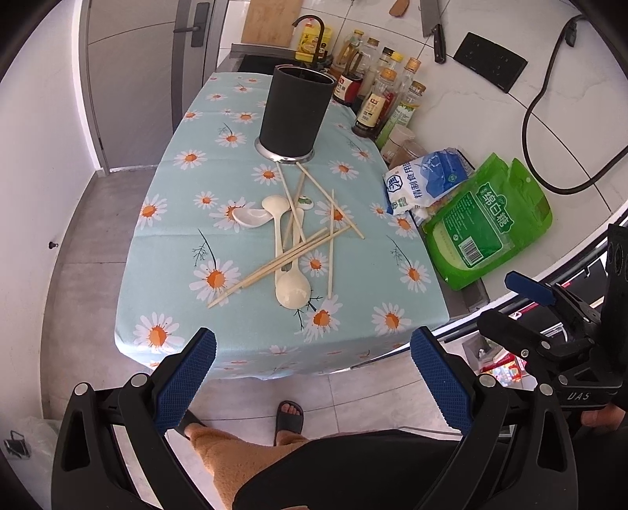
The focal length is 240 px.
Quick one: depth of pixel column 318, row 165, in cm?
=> 43.8
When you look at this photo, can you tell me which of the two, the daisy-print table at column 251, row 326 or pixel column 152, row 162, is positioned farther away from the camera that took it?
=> pixel column 152, row 162
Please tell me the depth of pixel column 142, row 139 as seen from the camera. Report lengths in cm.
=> 116.7
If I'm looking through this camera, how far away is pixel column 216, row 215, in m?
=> 0.318
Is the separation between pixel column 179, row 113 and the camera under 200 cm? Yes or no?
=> Yes.
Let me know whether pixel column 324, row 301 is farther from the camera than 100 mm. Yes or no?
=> Yes.
